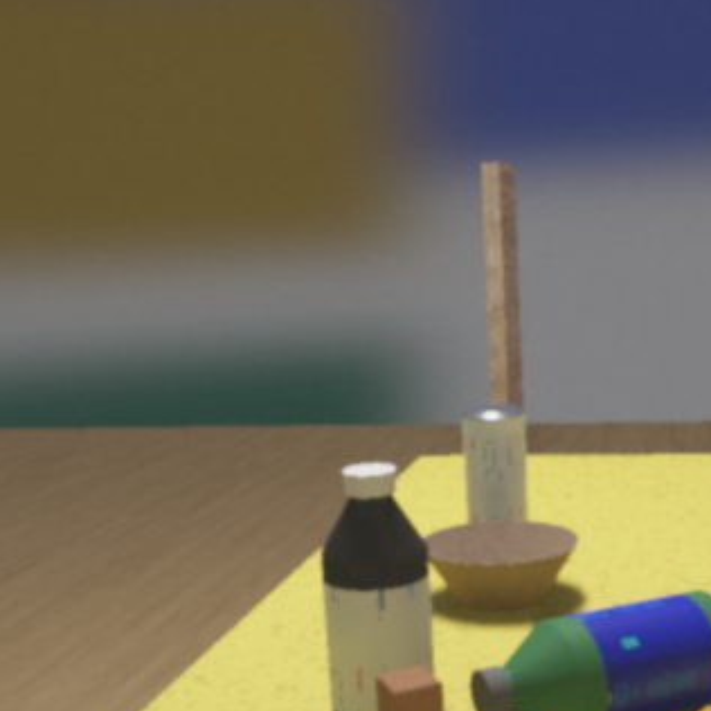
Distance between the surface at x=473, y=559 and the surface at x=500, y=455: 9 centimetres
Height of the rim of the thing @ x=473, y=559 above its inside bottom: 4 centimetres
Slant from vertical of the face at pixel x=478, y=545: 33°
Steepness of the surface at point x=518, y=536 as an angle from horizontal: 58°
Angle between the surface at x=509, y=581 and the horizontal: 57°
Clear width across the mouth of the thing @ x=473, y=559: 12 centimetres
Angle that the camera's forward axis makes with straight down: 84°
